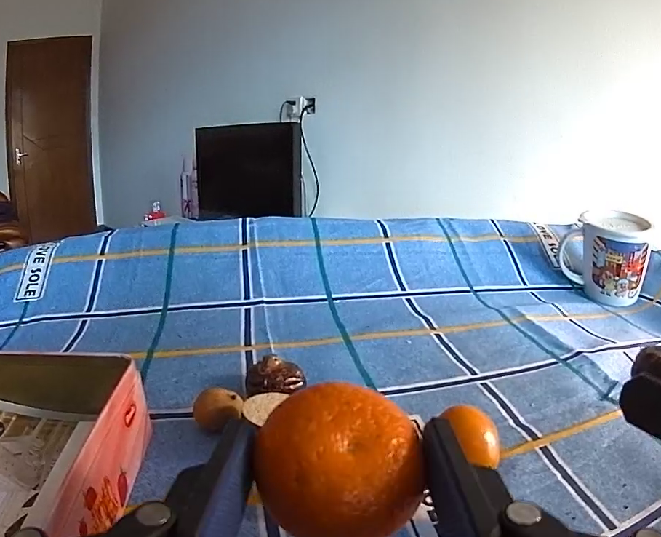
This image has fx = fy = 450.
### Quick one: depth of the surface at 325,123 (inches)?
Roughly 68.8 inches

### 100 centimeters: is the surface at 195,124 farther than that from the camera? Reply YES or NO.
YES

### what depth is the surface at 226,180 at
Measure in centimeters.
Roughly 201.3 centimeters

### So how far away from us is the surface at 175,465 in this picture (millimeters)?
Roughly 205 millimeters

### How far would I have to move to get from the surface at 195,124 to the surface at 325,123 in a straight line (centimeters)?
Roughly 108.3 centimeters

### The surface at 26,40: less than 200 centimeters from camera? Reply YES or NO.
NO

